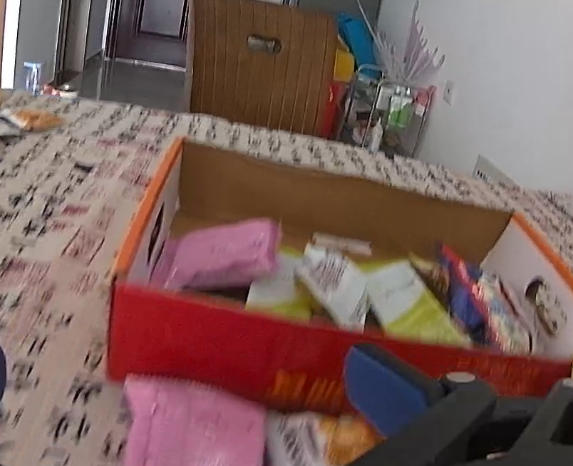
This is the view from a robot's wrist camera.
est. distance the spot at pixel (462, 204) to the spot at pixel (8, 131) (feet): 1.6
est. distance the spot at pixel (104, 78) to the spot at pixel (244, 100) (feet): 9.8
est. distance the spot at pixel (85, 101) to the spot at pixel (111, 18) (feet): 13.9
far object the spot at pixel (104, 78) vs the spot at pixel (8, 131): spot at pixel (104, 78)
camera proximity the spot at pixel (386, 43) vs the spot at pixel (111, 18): spot at pixel (386, 43)
